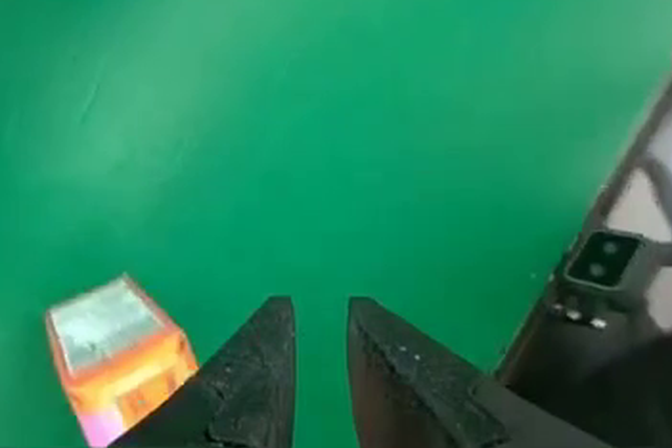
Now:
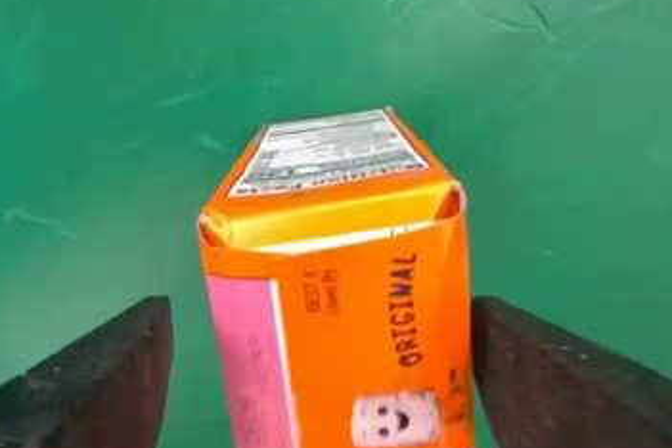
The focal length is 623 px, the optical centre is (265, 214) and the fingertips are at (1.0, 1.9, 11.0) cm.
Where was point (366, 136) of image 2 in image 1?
[123, 309]
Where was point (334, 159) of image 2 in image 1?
[111, 331]
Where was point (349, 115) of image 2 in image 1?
[100, 291]
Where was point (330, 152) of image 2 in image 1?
[106, 326]
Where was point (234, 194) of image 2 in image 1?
[72, 371]
